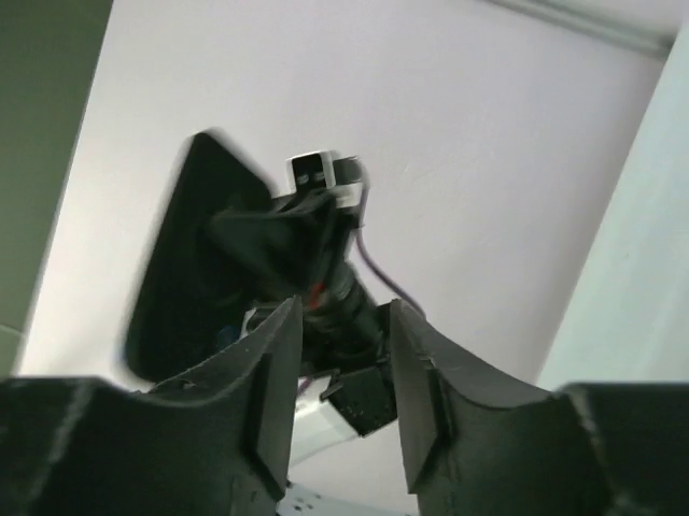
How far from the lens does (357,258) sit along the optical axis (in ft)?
2.509

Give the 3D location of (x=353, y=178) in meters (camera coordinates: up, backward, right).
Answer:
(0.073, -0.373, 0.004)

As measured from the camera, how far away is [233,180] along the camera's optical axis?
0.854ft

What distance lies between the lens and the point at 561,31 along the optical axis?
27.51 inches

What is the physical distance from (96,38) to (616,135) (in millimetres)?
1152

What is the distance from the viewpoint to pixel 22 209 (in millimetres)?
1061

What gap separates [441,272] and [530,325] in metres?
0.184

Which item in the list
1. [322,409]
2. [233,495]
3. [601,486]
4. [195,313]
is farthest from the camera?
[322,409]

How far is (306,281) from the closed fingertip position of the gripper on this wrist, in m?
0.137

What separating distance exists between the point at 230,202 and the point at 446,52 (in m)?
0.610

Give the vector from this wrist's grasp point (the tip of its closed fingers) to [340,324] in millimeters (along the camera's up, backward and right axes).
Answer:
(-36, -207, -6)

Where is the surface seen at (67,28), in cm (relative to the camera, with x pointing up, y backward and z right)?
(56.9, -101.7, -69.0)

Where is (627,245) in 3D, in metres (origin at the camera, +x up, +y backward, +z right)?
(0.022, -0.582, 0.388)

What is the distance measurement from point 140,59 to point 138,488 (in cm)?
88.2

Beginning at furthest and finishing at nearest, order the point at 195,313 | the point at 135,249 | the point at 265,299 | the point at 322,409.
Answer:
the point at 135,249, the point at 322,409, the point at 265,299, the point at 195,313

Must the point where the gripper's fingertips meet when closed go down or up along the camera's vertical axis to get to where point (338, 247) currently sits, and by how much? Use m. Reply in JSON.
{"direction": "up", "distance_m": 0.027}

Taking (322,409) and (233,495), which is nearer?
(233,495)

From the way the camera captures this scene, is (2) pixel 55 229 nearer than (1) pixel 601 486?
No

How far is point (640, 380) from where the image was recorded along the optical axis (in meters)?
0.472

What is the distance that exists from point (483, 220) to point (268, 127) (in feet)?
1.365

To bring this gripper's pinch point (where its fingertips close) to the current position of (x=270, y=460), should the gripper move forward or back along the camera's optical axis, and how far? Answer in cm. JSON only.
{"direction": "back", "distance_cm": 5.5}

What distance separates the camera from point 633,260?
0.557 metres

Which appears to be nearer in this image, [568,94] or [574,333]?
[574,333]

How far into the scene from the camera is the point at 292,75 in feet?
2.420

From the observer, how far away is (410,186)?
742 mm

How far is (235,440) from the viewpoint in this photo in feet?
0.220

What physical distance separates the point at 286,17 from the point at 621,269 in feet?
2.198
